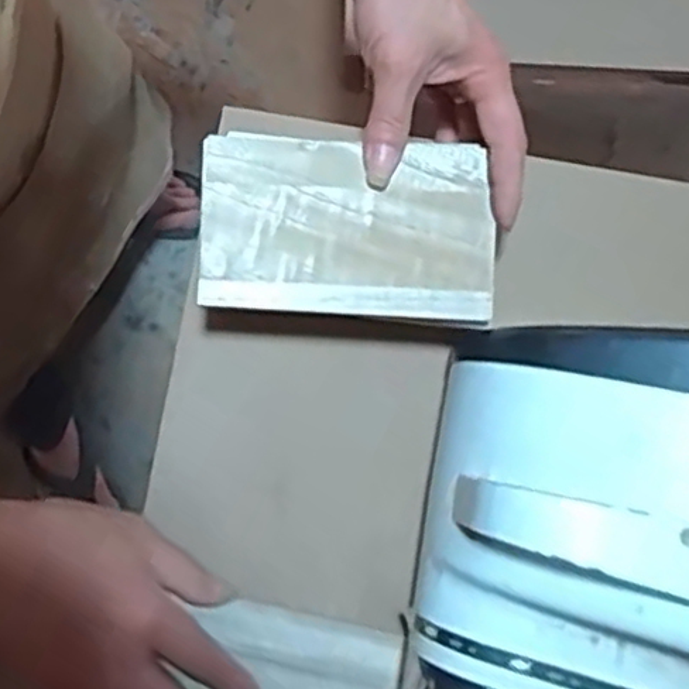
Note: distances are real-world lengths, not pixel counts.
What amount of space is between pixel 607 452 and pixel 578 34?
1.431 ft

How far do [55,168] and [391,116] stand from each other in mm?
289

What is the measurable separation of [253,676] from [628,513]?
0.795 feet

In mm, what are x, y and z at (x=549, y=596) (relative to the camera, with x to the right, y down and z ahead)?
(87, 106, 435)

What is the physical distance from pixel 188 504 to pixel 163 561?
4.2 cm

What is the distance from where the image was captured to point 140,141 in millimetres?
974

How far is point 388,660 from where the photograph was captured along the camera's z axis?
21.16 inches

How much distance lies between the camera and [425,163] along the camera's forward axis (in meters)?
0.492

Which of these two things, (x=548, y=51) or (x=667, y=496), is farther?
(x=548, y=51)

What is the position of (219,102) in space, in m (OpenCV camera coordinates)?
(-0.217, -0.422, 1.424)

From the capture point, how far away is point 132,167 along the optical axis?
99.1 centimetres

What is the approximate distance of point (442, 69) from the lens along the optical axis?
0.472 meters

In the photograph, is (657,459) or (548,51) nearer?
(657,459)

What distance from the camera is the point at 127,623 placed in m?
0.473

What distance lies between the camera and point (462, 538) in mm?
466

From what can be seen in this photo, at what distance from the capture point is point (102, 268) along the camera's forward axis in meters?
1.080

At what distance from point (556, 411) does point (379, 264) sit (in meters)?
0.115

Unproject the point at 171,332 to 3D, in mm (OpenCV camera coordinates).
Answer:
(-283, -25, 1381)

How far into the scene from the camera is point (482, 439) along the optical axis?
1.541 ft

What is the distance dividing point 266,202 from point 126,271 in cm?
92.6
